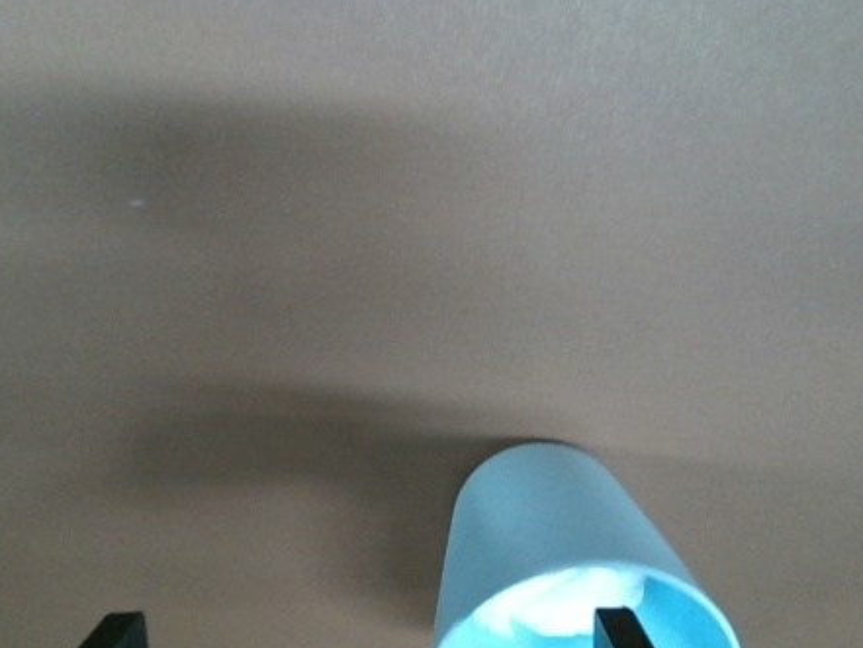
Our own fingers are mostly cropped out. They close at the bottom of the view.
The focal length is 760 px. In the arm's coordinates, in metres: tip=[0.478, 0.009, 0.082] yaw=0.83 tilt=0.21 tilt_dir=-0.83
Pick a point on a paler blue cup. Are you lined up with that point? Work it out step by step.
Paler blue cup: pixel (550, 545)
Spot straight below the gripper: (391, 446)
Error right in the image ≈ 0.040 m
Error up in the image ≈ 0.008 m (measured parallel to the ground, though from here the point appears below the landing spot)
Image right, in the arm's axes = (cos(yaw), sin(yaw)) = (cos(0.83), sin(0.83)) = (0.675, 0.738)
Image up, in the arm's axes = (-sin(yaw), cos(yaw)) = (-0.738, 0.675)
Move = error right × image right + error up × image up = 0.040 × (0.675, 0.738) + 0.008 × (-0.738, 0.675) = (0.021, 0.035) m
Target = tip + move = (0.478, 0.009) + (0.021, 0.035) = (0.499, 0.044) m
Distance to move = √(0.021² + 0.035²) = 0.041 m
Lined up (within 0.02 m)? 0.041 ≥ 0.02, so no
